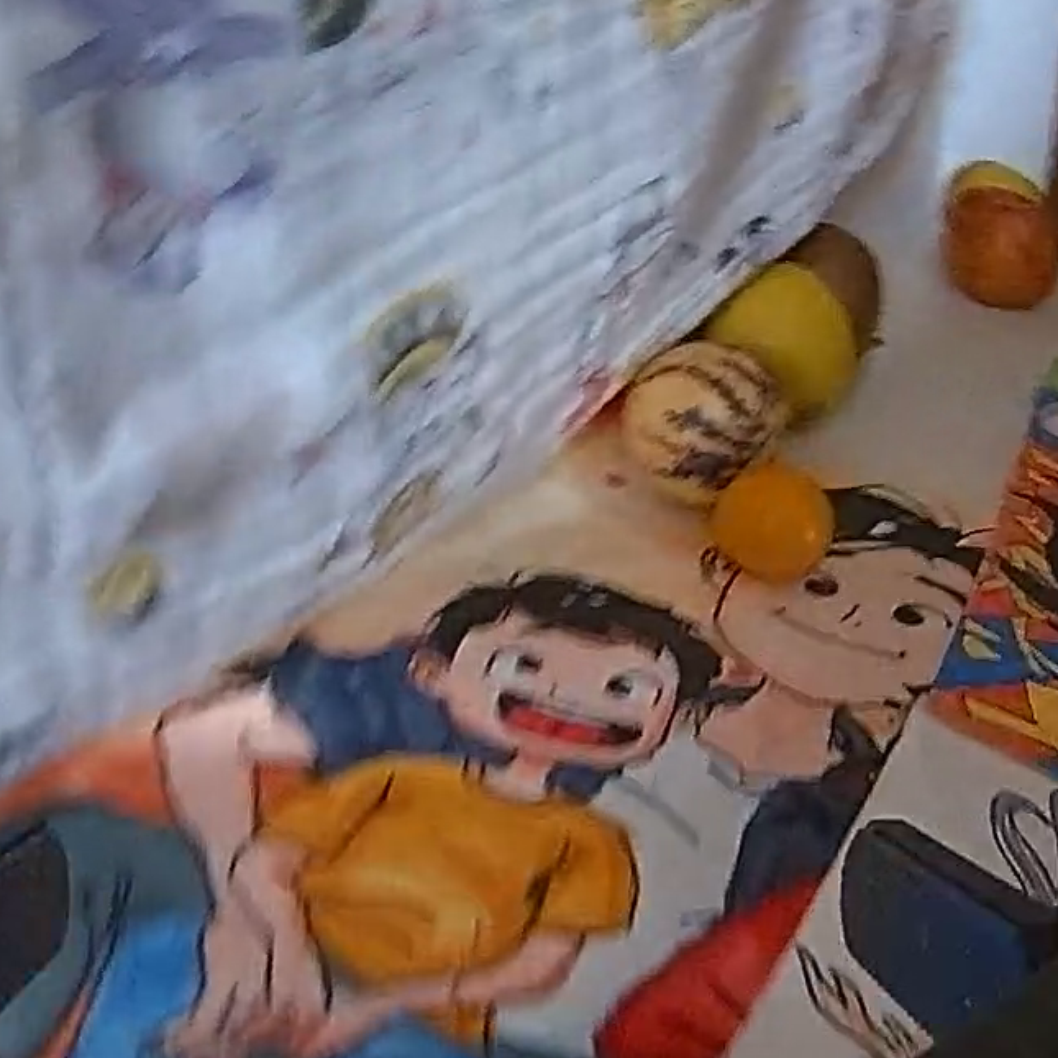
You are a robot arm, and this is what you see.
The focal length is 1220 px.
In reality, the orange @ [776, 517] is 1.3 in wide.
The striped beige melon has a width of 1.8 in.
